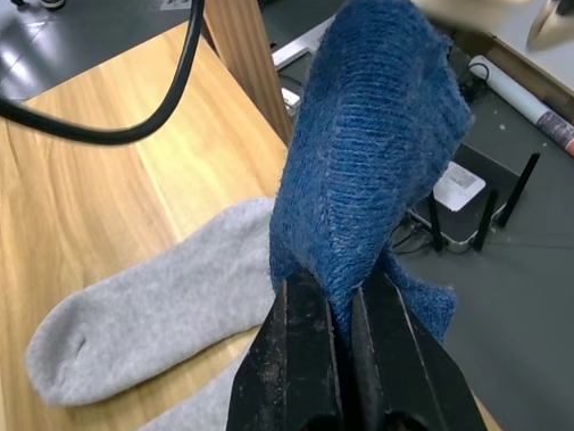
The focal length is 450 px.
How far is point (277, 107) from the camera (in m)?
0.445
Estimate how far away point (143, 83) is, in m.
0.440
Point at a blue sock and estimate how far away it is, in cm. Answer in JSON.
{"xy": [384, 118], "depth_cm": 8.3}
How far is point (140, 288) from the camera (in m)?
0.284
